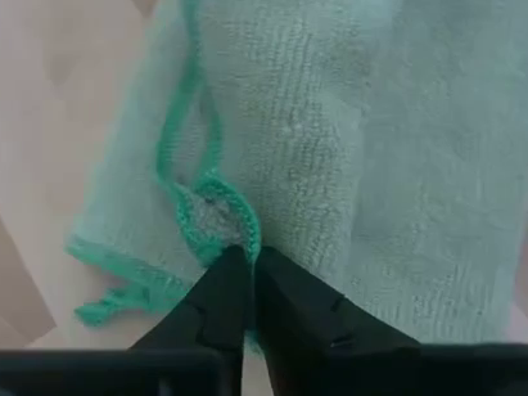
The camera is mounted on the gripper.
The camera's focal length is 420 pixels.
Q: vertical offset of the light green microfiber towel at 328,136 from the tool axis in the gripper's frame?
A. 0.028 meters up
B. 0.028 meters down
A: A
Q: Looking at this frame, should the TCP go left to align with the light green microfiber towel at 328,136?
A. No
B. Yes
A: A
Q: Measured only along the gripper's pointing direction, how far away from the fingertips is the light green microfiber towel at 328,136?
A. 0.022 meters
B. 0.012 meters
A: A
